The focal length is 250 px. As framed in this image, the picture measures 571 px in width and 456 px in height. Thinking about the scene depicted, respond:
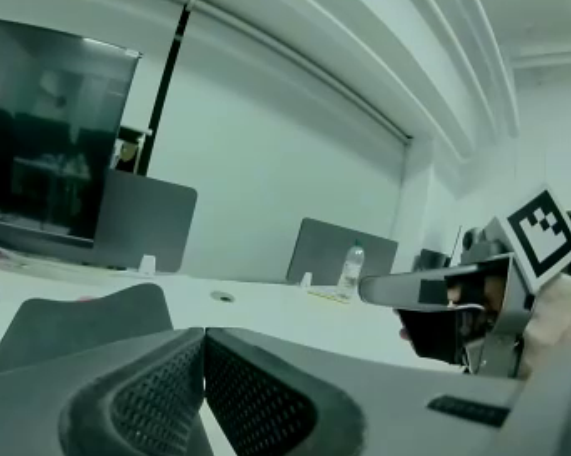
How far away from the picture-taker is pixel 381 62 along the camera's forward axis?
127.3cm

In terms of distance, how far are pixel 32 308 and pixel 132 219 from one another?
311 mm

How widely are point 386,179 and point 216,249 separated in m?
1.33

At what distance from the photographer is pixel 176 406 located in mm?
82

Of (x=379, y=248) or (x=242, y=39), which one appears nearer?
(x=242, y=39)

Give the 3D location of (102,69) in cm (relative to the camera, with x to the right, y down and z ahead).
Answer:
(-28.7, -26.8, 29.3)

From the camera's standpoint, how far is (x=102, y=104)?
0.31m

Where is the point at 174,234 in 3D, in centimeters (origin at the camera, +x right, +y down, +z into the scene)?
(-28.0, 2.1, 60.3)

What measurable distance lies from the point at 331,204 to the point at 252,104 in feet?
2.27

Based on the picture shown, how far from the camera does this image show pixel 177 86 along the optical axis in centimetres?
78.5

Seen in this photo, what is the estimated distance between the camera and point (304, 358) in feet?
0.28

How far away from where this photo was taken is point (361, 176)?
1.58 metres

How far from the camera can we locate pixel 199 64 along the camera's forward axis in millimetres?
822

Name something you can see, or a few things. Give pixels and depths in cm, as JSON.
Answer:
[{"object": "mat", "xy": [74, 321], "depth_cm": 28.0}]

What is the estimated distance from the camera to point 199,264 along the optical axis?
3.188 ft

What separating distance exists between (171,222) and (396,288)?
1.750 ft

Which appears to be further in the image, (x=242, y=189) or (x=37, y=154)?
(x=242, y=189)

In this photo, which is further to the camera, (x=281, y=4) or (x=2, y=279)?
(x=281, y=4)
